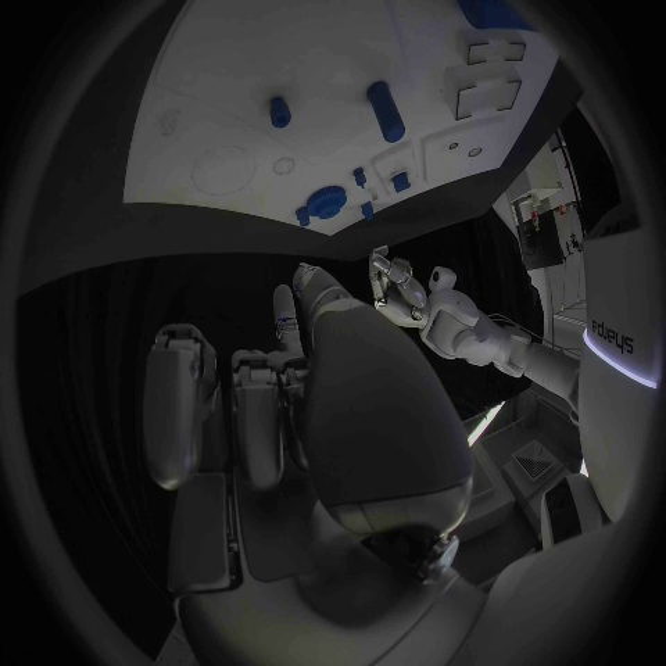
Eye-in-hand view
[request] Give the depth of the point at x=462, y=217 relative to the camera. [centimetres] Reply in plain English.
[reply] From the viewpoint of this photo, the point at x=462, y=217 is 50.5 cm away.
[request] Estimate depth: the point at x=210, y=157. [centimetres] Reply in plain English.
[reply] The point at x=210, y=157 is at a depth of 11.5 cm.
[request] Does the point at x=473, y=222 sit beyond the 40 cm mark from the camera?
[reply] Yes
